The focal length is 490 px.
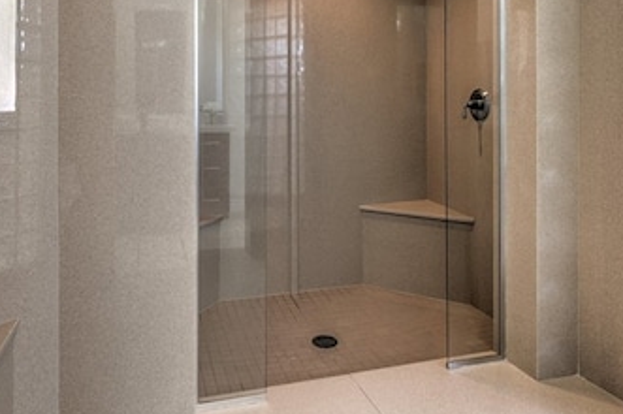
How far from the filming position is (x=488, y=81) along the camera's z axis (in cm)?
211

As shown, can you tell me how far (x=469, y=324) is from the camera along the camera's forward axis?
229 centimetres

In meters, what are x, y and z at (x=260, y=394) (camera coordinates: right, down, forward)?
(-0.19, 0.66, 1.89)

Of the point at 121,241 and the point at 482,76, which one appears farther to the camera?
the point at 482,76

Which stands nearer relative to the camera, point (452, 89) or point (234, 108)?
point (234, 108)

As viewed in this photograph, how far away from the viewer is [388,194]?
3.11 meters

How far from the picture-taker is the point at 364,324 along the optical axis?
2545mm

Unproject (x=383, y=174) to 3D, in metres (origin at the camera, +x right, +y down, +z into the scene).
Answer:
(0.43, -0.22, 3.08)

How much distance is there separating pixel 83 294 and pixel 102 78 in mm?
634

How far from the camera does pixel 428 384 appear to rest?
202 cm

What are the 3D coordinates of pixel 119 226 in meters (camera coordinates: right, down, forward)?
(-0.57, 0.05, 1.44)

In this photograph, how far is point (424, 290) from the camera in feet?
9.56

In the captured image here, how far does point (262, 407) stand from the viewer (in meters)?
1.84

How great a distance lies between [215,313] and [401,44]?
2007 mm

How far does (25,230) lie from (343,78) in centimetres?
204

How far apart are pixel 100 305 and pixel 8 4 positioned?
87cm

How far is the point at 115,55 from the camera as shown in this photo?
1.36 meters

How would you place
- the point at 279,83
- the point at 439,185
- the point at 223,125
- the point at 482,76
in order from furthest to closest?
the point at 439,185 > the point at 279,83 > the point at 482,76 > the point at 223,125

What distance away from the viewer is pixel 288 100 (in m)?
2.67

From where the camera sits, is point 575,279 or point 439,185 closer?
point 575,279

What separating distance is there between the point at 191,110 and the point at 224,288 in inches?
28.2

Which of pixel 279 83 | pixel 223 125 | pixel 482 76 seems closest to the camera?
pixel 223 125

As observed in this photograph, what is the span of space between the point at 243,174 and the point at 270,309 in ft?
3.23
